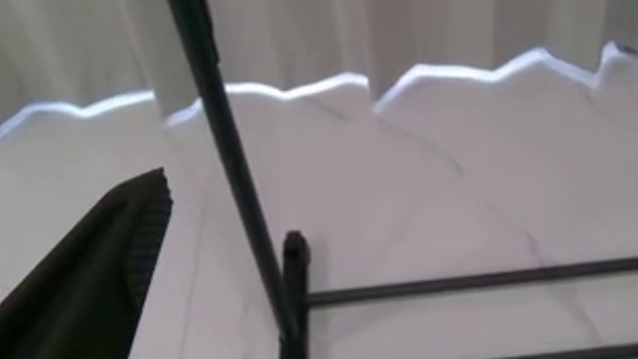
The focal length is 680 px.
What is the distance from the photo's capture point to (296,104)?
1.36 m

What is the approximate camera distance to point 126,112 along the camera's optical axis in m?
1.41

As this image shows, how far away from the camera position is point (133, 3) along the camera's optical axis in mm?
1231

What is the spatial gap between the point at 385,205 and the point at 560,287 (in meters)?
0.32

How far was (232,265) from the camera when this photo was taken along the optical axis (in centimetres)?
106.8

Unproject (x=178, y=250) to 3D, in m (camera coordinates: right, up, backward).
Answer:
(-0.224, -0.118, -1.108)

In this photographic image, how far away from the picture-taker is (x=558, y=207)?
1.05m

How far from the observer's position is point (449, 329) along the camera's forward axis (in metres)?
0.91

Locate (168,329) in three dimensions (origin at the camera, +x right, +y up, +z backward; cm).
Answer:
(-21.7, -22.1, -99.5)

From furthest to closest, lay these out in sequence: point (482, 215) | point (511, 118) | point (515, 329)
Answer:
point (511, 118), point (482, 215), point (515, 329)

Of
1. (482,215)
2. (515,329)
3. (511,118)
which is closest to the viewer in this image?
(515,329)

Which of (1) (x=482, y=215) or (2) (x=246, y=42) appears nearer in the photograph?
(1) (x=482, y=215)

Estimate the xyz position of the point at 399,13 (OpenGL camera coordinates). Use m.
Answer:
(0.157, 0.314, -1.271)

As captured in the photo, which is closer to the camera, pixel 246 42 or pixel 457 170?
pixel 457 170

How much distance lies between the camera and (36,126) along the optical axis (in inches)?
55.97

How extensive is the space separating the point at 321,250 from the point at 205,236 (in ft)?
0.66

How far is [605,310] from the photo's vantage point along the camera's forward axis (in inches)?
35.03

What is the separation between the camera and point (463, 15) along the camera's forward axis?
4.185 feet

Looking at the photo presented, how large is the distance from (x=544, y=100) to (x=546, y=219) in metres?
0.33

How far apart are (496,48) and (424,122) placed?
0.22 meters

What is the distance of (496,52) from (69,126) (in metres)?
0.88

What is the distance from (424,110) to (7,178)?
804 millimetres

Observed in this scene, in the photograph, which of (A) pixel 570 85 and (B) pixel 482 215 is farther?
(A) pixel 570 85
